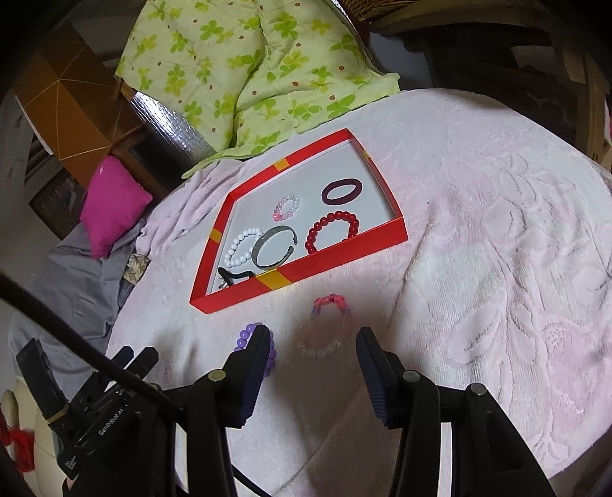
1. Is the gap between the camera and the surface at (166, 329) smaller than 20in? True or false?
True
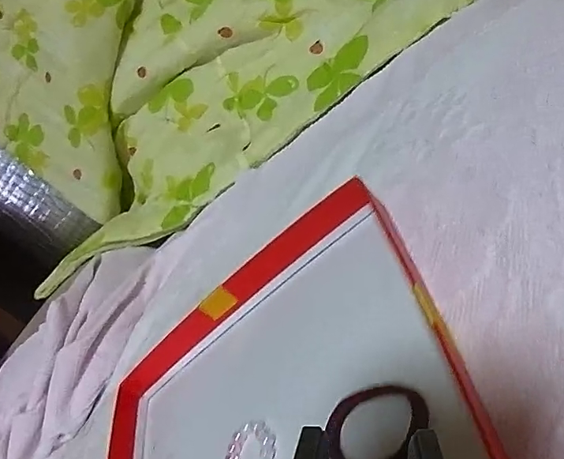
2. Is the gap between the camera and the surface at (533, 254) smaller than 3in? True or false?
False
